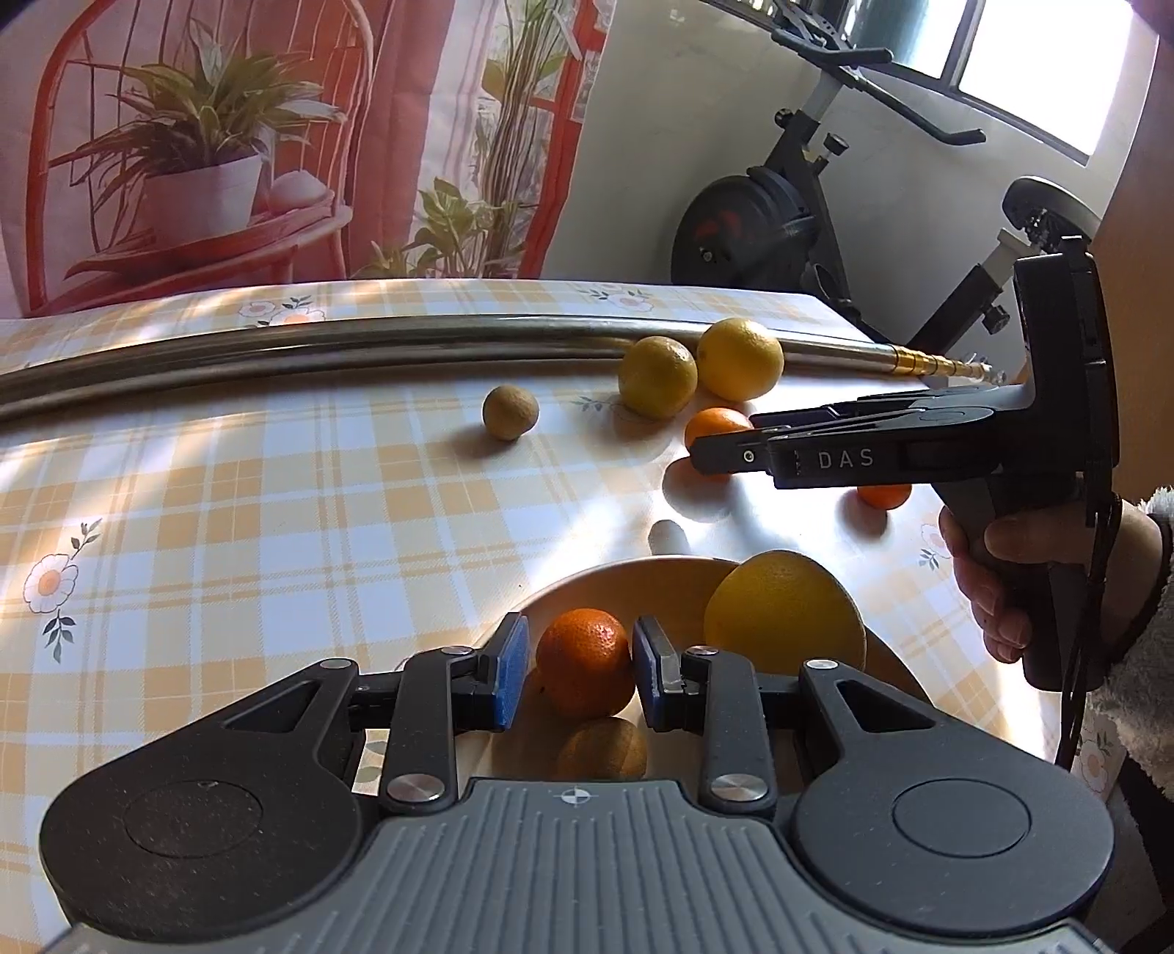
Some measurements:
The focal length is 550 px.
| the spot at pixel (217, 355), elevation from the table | 2.1 centimetres |
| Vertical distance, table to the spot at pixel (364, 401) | 0.0 centimetres |
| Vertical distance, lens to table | 17.2 centimetres |
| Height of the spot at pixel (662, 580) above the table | 2.5 centimetres |
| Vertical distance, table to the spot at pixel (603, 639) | 5.5 centimetres |
